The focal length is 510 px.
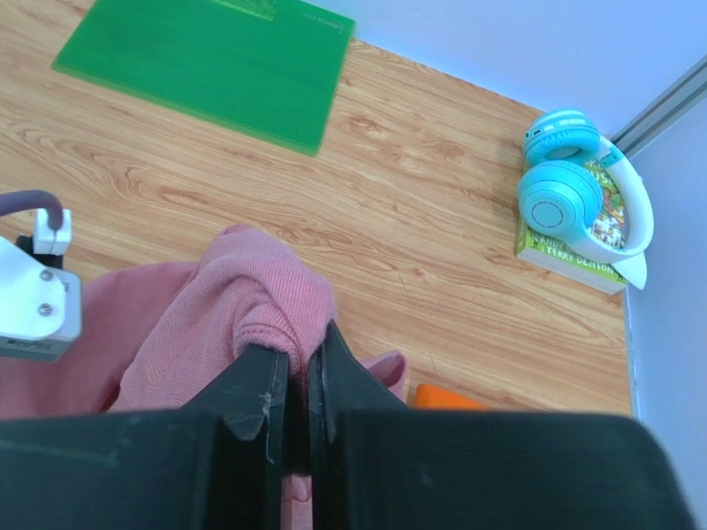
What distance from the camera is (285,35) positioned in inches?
26.50

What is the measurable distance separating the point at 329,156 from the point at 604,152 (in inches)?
13.92

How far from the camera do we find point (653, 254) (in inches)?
26.85

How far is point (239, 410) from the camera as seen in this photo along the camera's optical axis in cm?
8.0

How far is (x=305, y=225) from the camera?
0.55 metres

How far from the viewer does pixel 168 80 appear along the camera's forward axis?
1.905 feet

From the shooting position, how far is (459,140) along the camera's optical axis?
0.69 metres

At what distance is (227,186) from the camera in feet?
1.78

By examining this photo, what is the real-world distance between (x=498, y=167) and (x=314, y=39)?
29.8 cm

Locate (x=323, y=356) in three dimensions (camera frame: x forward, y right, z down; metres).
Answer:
(0.109, -0.007, 0.020)

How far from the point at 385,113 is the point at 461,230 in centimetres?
18.4

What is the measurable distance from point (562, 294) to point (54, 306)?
55.1 cm

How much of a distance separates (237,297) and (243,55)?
1.912 ft

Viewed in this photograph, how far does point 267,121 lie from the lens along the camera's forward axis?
23.56 inches

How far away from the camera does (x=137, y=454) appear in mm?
32

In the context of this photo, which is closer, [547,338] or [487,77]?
[547,338]

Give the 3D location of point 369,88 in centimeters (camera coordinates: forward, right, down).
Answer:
(68.1, 1.9, -23.3)

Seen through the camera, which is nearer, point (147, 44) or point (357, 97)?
point (147, 44)

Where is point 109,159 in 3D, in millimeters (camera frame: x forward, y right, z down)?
(511, -255, -111)

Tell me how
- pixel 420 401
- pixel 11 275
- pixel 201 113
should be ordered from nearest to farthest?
pixel 11 275, pixel 420 401, pixel 201 113

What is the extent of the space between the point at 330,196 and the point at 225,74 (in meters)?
0.20

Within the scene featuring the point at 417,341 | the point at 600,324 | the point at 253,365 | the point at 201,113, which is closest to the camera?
the point at 253,365

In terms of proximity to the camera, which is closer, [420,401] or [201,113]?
[420,401]
